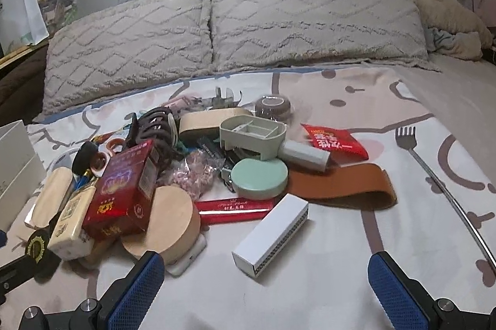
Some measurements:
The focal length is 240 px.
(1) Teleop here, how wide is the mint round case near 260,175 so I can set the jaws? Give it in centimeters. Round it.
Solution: 5 centimeters.
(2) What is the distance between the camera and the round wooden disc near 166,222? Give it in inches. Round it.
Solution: 7 inches.
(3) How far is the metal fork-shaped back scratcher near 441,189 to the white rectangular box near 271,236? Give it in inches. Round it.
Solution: 6 inches.
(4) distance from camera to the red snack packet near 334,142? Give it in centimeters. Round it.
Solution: 23 centimeters.
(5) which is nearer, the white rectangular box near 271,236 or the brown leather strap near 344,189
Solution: The white rectangular box.
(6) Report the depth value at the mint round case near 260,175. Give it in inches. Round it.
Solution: 8 inches.
